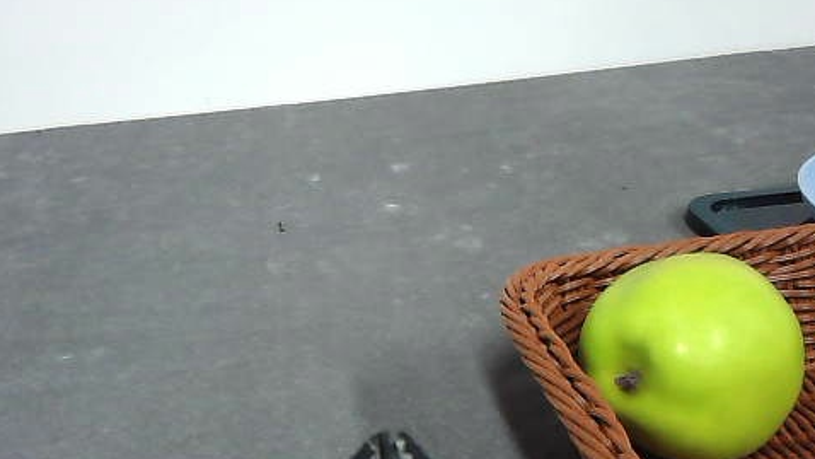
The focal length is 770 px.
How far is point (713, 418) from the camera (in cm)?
24.8
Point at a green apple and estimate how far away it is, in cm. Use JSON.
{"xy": [696, 355], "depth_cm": 24.6}
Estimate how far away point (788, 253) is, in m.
0.329
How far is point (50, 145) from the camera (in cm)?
68.8
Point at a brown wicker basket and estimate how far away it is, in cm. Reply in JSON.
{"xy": [633, 458], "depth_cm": 21.7}
